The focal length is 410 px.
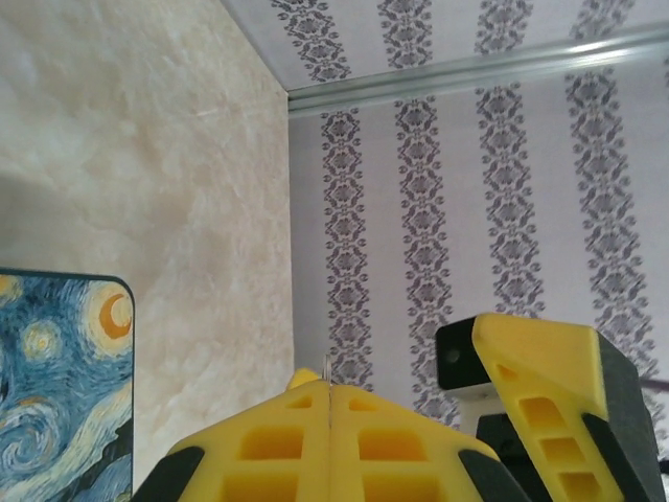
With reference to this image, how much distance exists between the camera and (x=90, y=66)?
27.5 cm

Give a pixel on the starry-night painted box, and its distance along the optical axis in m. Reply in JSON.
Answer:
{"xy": [52, 387], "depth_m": 0.150}

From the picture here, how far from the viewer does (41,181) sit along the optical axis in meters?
0.234

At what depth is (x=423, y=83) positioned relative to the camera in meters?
0.694

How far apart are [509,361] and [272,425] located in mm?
80

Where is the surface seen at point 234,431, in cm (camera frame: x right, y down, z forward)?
(-1.6, 3.0, 6.9)

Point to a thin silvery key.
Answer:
(327, 369)

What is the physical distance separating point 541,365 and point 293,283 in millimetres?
613

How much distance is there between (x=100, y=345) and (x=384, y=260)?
0.552m

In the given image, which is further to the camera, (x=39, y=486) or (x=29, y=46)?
(x=29, y=46)

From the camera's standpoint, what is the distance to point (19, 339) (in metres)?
0.139

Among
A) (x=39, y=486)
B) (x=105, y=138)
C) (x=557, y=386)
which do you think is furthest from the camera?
(x=105, y=138)

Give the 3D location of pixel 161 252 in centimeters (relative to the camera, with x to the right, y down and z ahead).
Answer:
(-13.5, -0.2, 33.4)

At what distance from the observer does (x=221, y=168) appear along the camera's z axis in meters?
0.443

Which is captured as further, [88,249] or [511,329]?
[88,249]

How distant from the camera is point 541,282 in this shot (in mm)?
623

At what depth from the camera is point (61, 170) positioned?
0.247 m

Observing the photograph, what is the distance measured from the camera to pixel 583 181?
625mm

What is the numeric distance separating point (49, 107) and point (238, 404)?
0.327 metres
